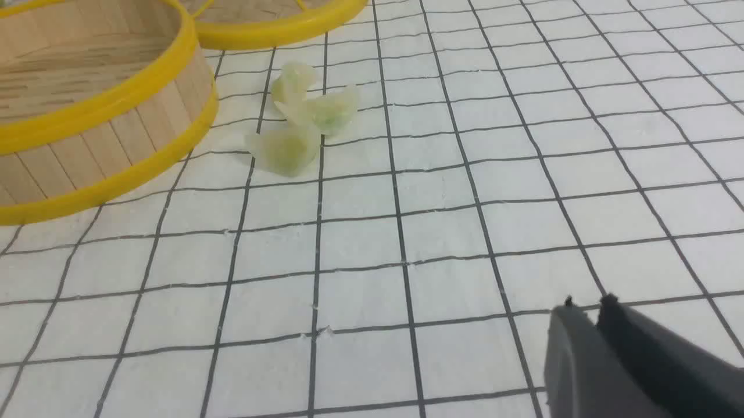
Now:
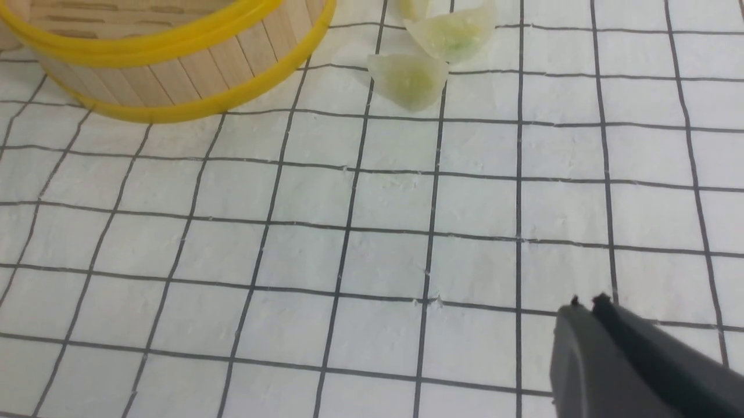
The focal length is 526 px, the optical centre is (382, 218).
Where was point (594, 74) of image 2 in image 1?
[453, 131]
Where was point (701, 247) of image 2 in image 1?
[574, 243]
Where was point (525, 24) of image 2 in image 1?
[388, 104]
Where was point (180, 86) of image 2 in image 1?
[52, 176]
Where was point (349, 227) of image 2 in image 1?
[230, 281]
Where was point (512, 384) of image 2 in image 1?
[415, 396]
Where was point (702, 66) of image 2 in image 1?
[543, 114]
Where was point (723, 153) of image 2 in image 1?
[574, 170]
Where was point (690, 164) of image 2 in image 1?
[549, 181]
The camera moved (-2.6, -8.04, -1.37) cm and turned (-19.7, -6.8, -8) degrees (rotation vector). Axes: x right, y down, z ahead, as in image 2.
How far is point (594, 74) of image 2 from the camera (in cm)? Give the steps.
Same point in image 1: (453, 131)
Lens distortion: small
With the camera's turn undone = (453, 131) rotated by (19.7, 6.8, 8) degrees = (559, -62)
Disparity in y = -62 - 74 = -136 px
Pixels from centre = -62 - 218 = -280 px
Depth = (focal length * move down - pixels from centre * move ahead) / disparity = (526 * (-8.04) - (-280) * (-1.37)) / (-136) = (-4229.04 - 383.6) / (-136) = -4612.64 / (-136) = 33.9 cm
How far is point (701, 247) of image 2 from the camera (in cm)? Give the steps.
Same point in image 1: (574, 243)
Lens distortion: small
With the camera's turn undone = (574, 243) rotated by (19.7, 6.8, 8) degrees = (665, 89)
Disparity in y = 89 - 247 = -158 px
Pixels from centre = 89 - 218 = -129 px
Depth = (focal length * move down - pixels from centre * move ahead) / disparity = (526 * (-8.04) - (-129) * (-1.37)) / (-158) = (-4229.04 - 176.73) / (-158) = -4405.77 / (-158) = 27.9 cm
